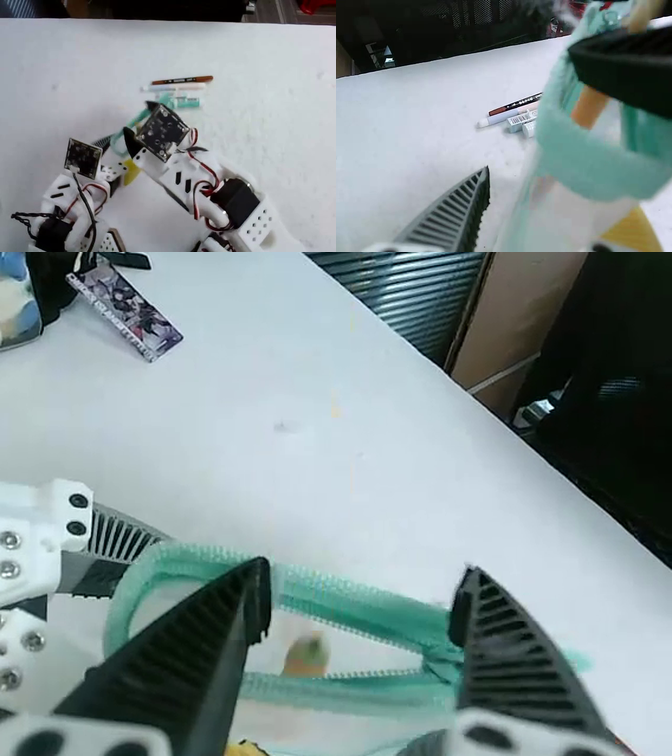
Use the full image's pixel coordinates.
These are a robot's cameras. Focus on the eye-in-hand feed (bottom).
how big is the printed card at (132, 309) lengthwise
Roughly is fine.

96 millimeters

